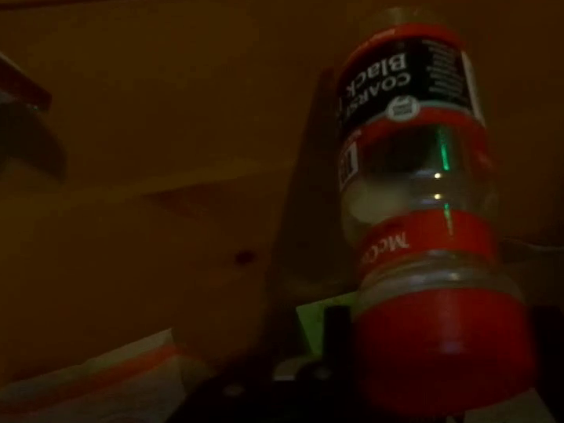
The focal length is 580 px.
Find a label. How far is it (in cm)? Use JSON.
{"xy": [430, 230], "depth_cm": 16.4}
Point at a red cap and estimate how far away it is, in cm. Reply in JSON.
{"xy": [444, 344], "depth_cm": 14.3}
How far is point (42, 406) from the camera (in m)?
0.283
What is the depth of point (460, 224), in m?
0.166
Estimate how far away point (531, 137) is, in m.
0.299
